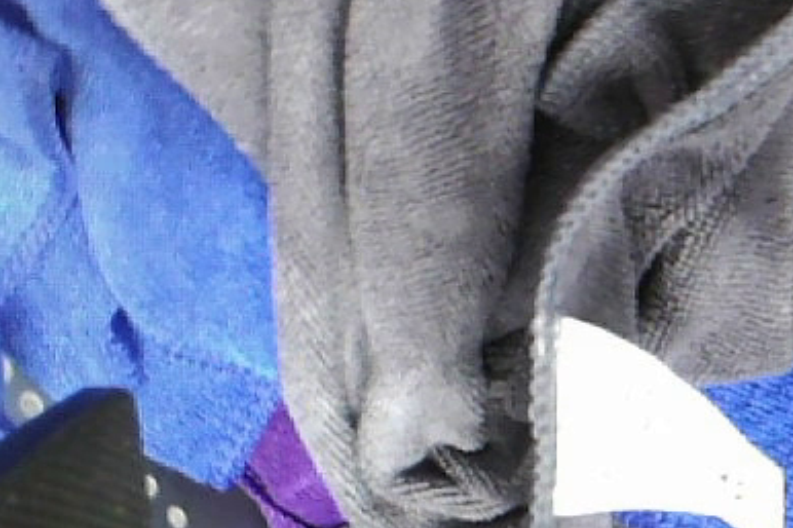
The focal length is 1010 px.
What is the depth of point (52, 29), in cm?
17.7
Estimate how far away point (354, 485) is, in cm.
19.9
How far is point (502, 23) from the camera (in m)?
0.153
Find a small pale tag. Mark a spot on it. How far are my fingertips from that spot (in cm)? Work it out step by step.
Where the fingertips would meet: at (535, 457), depth: about 12.1 cm
Small pale tag: at (648, 442), depth: about 13.9 cm
Ahead = object depth - fingertip depth = 13.9 - 12.1 = 1.8 cm
Right of the fingertips: about 1.5 cm
Down from the fingertips: about 0.3 cm
Total distance = sqrt(ahead^2 + right^2 + down^2) = sqrt(1.8^2 + 1.5^2 + 0.3^2) = 2.4 cm
